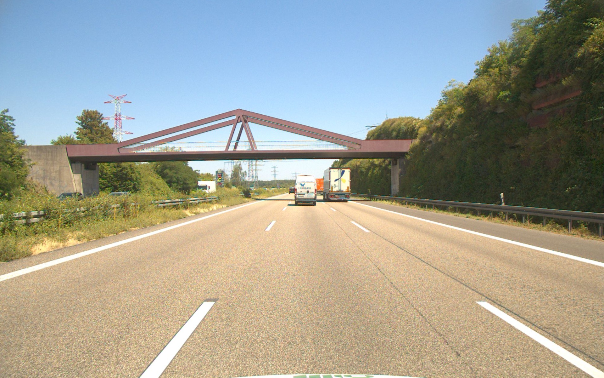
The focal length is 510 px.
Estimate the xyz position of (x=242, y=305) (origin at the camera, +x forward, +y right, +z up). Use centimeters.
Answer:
(677, -86, -152)

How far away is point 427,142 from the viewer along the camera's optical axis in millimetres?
57010

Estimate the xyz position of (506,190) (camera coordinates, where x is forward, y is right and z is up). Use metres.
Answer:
(30.44, 11.94, -0.27)

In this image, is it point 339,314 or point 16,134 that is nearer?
point 339,314

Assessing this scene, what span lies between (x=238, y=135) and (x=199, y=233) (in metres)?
56.8

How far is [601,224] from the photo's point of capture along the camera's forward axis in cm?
2032

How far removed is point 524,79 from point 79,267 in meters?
28.8

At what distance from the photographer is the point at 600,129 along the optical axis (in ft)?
74.1

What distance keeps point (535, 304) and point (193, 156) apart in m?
63.0

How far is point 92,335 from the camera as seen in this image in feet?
17.5

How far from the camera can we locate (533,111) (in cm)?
3052

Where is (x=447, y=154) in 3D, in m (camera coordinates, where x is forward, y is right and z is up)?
(47.05, 13.03, 2.81)

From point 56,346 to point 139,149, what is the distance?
236 ft

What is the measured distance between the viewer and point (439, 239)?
1563 centimetres

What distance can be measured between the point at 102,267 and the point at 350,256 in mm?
5266

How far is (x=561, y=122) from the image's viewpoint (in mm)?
26335

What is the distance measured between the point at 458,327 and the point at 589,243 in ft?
36.0

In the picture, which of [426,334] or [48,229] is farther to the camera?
[48,229]

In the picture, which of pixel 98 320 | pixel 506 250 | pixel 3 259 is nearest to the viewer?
pixel 98 320

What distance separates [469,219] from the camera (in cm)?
2565

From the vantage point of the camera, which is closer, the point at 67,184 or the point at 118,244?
the point at 118,244

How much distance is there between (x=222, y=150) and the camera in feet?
219

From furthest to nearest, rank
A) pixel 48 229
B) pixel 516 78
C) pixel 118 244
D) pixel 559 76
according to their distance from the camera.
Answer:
pixel 516 78 → pixel 559 76 → pixel 48 229 → pixel 118 244
